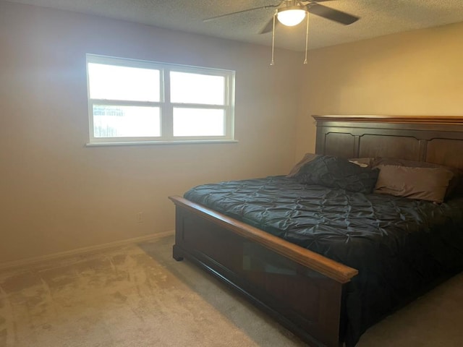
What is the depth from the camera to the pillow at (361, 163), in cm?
374.0
